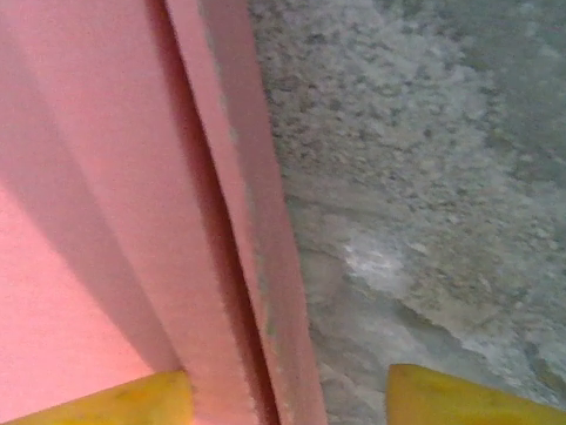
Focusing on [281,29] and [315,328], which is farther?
[315,328]

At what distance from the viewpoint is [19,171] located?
0.08 m

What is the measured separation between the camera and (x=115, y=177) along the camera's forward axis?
7.3 centimetres

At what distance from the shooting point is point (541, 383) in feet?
0.33

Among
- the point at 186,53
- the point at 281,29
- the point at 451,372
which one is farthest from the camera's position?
the point at 451,372

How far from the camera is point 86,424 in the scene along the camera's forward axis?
72 millimetres

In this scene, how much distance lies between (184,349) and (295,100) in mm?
54

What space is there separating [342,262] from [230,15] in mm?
56

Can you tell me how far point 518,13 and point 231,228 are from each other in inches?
2.25

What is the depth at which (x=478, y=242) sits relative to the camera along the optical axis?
0.09m

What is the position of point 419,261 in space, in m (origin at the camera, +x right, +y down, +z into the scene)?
(0.029, 0.010, 0.096)

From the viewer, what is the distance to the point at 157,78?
62 mm

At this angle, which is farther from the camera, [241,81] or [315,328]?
[315,328]

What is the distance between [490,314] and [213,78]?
0.07 meters

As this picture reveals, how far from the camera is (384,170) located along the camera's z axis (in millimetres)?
89

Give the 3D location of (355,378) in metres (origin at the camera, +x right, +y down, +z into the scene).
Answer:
(0.018, 0.042, 0.116)

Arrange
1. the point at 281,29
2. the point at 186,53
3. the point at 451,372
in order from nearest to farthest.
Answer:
1. the point at 186,53
2. the point at 281,29
3. the point at 451,372

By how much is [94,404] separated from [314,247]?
5.2 centimetres

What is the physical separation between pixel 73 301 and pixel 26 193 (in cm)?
2.6

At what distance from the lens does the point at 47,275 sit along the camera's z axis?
92 millimetres

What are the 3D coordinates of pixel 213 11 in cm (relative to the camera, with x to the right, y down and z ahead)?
(-0.9, -2.7, 6.2)

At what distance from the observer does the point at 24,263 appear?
92 mm
